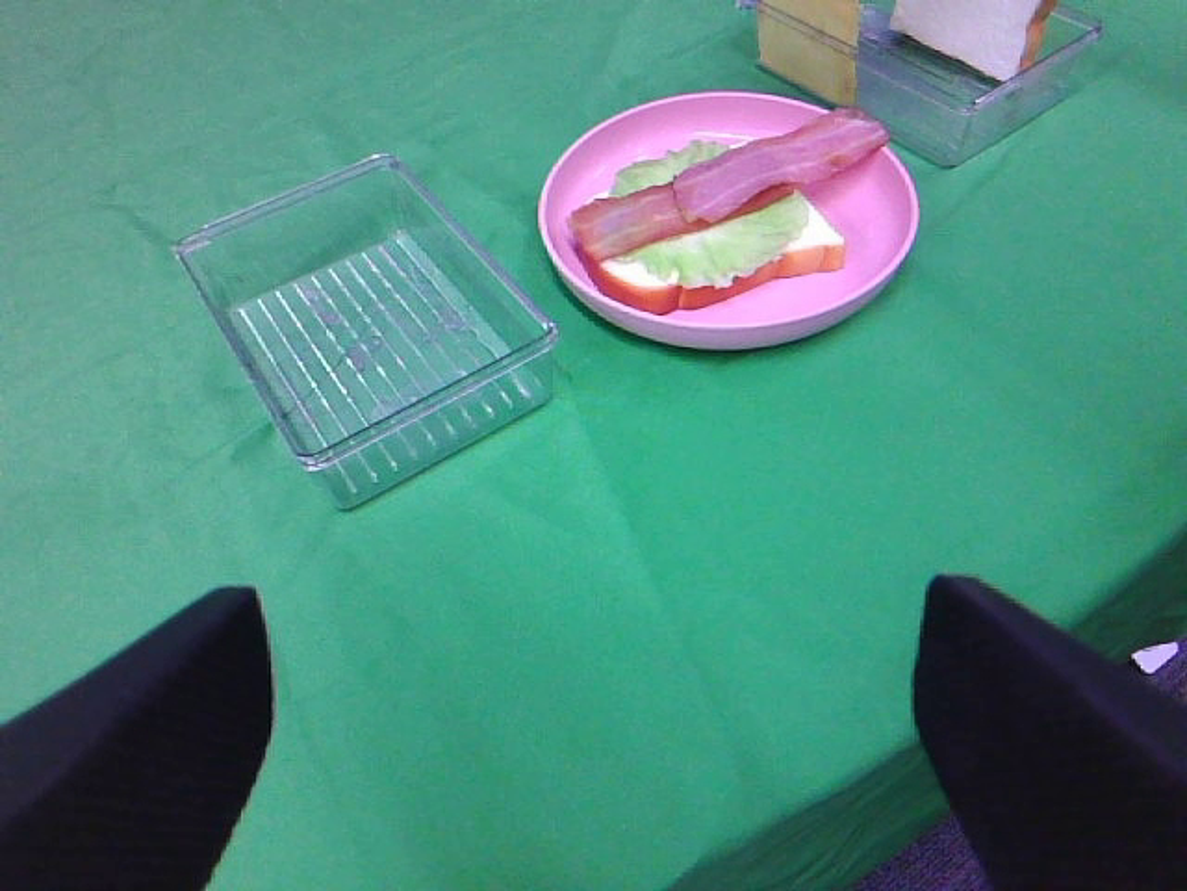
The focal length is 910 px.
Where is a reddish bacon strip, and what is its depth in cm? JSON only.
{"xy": [761, 171], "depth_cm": 52.3}
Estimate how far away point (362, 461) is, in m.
0.419
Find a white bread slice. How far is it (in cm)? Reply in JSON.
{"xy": [995, 36], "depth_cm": 60.8}
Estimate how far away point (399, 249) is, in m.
0.558
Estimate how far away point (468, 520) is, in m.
0.429
